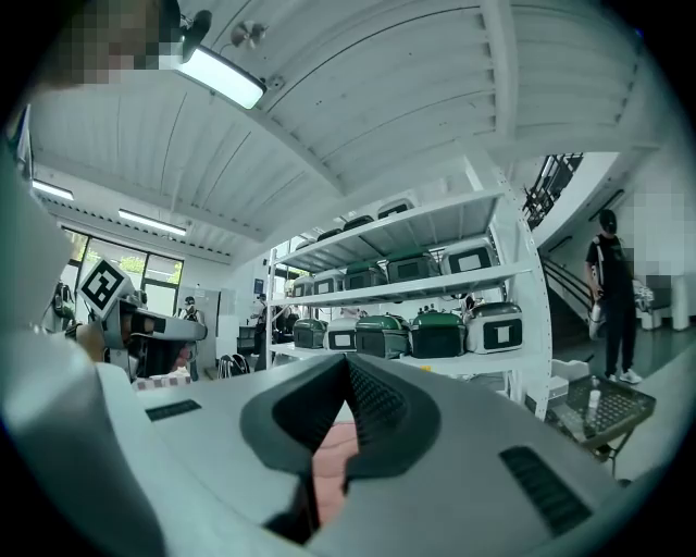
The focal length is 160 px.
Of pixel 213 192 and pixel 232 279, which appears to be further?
pixel 232 279

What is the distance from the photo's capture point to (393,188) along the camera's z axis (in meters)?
1.717

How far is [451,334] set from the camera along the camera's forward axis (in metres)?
0.768

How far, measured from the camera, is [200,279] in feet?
10.899

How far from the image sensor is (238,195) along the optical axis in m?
1.959

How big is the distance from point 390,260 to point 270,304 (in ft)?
3.948

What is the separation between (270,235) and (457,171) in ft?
10.082

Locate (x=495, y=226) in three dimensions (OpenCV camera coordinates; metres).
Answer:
(1.131, -0.371, 0.990)

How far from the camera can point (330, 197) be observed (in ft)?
6.918

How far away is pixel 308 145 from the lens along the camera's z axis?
1385 millimetres

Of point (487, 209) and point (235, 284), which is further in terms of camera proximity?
point (235, 284)

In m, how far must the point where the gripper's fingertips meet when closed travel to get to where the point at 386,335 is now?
0.879

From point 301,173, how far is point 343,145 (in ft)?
2.034

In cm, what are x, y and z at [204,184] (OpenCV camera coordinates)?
(-191.0, -121.0, 161.4)

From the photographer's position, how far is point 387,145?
4.616 feet

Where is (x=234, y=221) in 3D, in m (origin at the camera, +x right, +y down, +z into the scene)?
(-2.047, -0.966, 2.543)

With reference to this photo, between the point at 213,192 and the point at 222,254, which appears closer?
the point at 213,192

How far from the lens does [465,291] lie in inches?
43.39

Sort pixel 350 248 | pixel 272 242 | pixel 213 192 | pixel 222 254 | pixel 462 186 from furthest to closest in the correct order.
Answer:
pixel 222 254
pixel 462 186
pixel 272 242
pixel 213 192
pixel 350 248

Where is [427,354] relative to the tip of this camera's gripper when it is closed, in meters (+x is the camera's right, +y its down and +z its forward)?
(0.442, 0.379, 0.690)

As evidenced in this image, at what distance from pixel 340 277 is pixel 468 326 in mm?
980

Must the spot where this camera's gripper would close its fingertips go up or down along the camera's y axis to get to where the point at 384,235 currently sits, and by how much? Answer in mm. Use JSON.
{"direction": "up", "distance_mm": 346}

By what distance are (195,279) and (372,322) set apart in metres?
4.523

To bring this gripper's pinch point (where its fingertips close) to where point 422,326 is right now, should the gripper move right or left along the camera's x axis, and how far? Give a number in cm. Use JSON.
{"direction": "right", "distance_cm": 41.8}

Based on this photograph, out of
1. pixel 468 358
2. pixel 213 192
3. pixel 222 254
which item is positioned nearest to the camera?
pixel 468 358

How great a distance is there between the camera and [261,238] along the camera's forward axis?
302.2 centimetres

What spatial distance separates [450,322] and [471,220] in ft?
2.335
